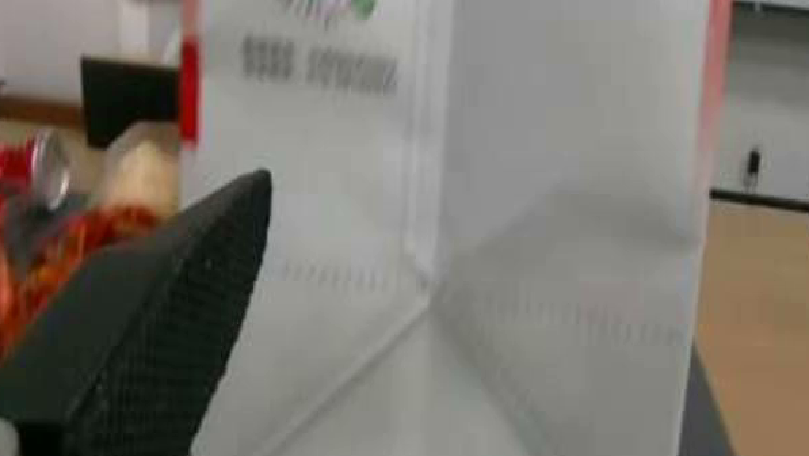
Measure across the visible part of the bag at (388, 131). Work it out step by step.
Real span ≈ 17.6 cm
Opposite edges: (203, 126), (700, 142)
Span in pixels = √((700 - 203)² + (142 - 126)²) = 497 px
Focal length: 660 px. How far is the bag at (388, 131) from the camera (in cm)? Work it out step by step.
Distance from the camera = focal length × real span / span in pixels = 660 × 17.6 / 497 = 23.4 cm
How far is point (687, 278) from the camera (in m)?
0.228
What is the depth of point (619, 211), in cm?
22.7
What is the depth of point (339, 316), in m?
0.248
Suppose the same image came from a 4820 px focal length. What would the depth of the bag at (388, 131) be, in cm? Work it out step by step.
Distance from the camera = focal length × real span / span in pixels = 4820 × 17.6 / 497 = 170.7 cm
